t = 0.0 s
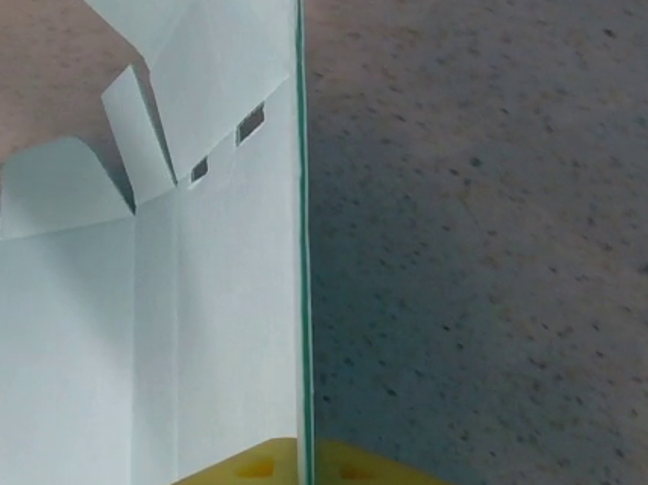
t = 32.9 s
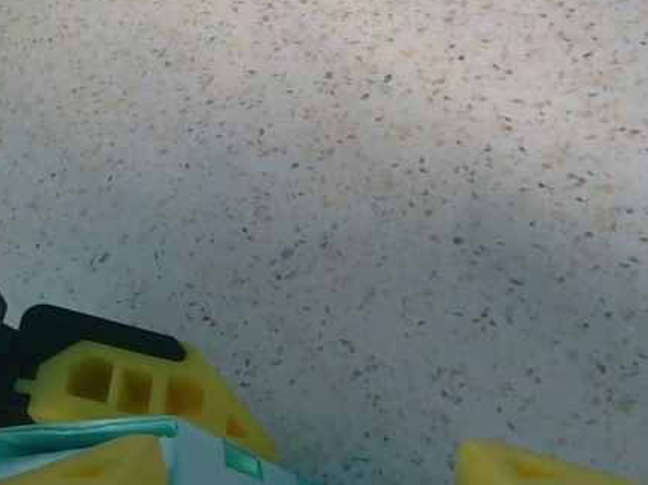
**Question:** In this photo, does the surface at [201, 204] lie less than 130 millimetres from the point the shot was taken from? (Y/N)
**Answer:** N

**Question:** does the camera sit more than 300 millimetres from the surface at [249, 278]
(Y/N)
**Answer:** N

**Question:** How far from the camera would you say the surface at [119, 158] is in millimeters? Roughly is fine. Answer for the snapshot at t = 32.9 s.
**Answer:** 276

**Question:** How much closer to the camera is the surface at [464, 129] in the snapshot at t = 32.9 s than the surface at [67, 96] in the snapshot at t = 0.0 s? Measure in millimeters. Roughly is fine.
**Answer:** 97

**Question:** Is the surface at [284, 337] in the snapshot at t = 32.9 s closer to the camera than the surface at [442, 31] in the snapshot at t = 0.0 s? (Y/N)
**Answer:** Y

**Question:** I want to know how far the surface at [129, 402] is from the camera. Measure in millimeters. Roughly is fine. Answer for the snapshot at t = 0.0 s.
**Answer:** 232

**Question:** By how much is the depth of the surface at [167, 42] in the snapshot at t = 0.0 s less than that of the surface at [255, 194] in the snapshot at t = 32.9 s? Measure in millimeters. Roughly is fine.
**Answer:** 51

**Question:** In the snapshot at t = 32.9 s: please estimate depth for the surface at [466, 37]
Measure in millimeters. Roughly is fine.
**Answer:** 242

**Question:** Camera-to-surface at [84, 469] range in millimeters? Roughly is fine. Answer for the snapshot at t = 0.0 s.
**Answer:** 243

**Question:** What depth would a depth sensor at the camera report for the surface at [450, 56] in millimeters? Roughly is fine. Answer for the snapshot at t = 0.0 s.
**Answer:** 252

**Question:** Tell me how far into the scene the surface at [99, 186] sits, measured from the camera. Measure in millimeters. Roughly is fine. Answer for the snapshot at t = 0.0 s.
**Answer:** 257

